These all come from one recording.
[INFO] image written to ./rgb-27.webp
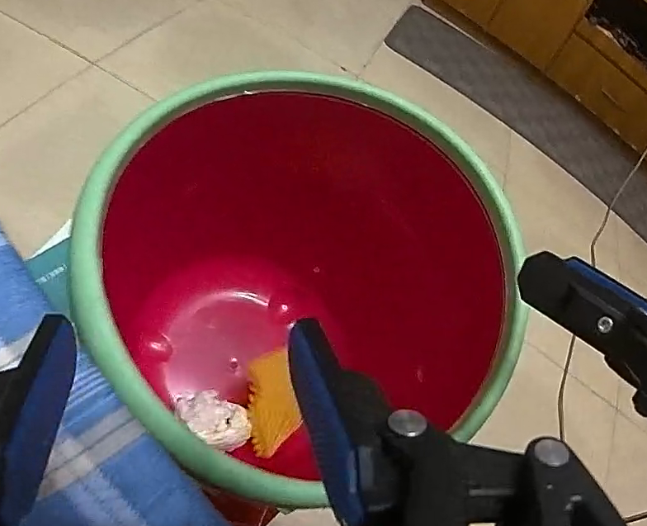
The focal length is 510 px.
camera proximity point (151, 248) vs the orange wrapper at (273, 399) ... Point (151, 248)
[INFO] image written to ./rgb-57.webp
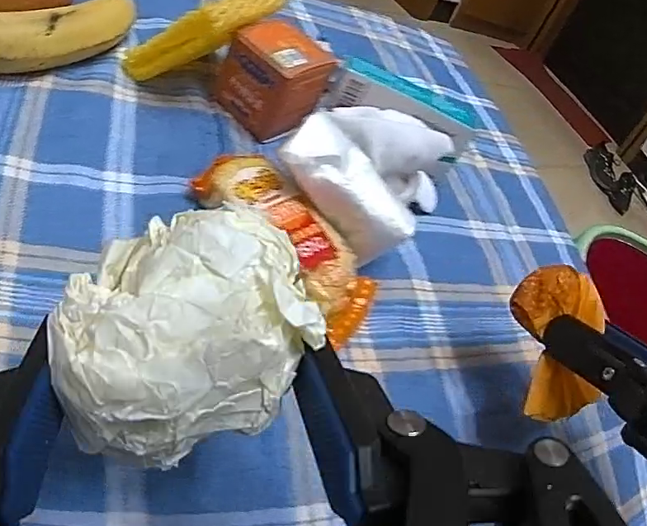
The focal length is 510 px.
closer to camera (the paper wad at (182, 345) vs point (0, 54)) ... The paper wad at (182, 345)
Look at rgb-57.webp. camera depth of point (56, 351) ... 8.6 cm
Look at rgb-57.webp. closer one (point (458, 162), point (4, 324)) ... Point (4, 324)
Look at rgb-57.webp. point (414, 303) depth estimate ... 25.4 cm
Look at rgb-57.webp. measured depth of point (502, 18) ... 249.7 cm
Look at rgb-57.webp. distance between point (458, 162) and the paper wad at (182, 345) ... 30.4 cm
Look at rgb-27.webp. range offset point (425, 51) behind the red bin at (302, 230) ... 114.0 cm
